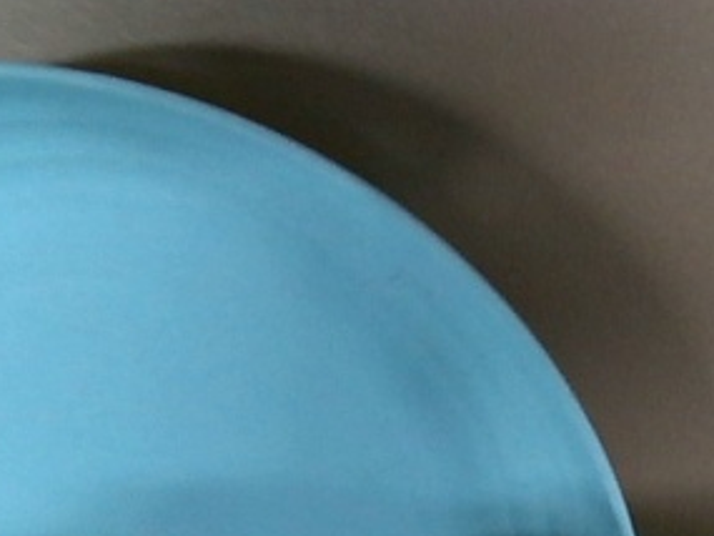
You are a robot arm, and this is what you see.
**Report the depth value at the surface at column 184, row 53. No need to be exact.**
172 mm.

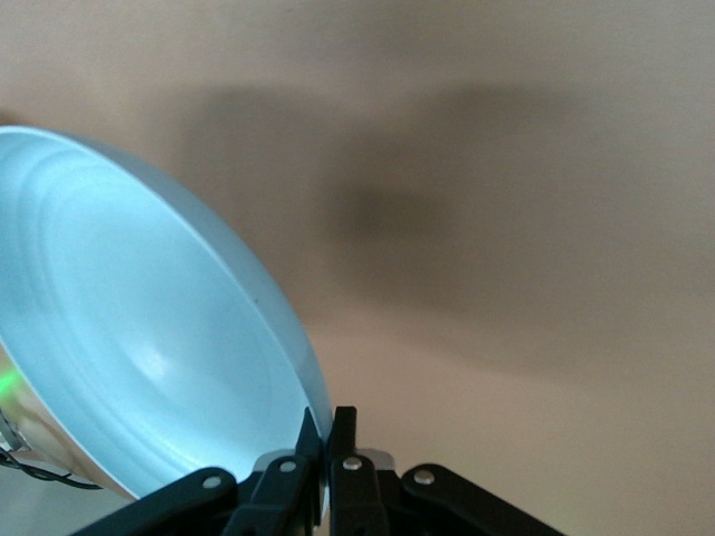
**Report the depth value at the surface at column 298, row 353. No need to be exact.**
136 mm.

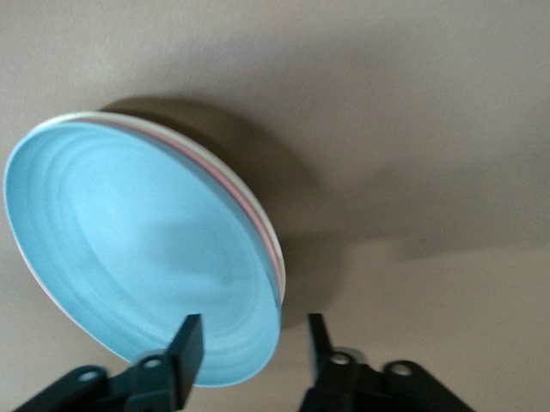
**Report the depth value at the surface at column 492, row 217. No need to be exact.**
175 mm.

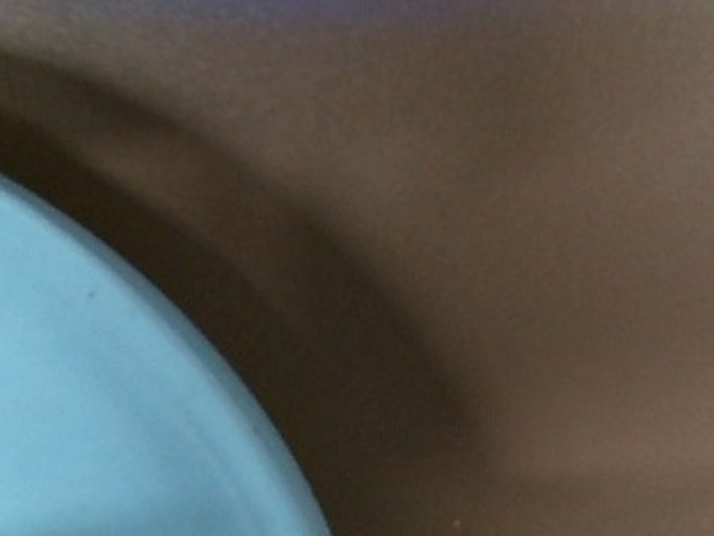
**Report the depth value at the surface at column 168, row 447. No need to be exact.**
146 mm.

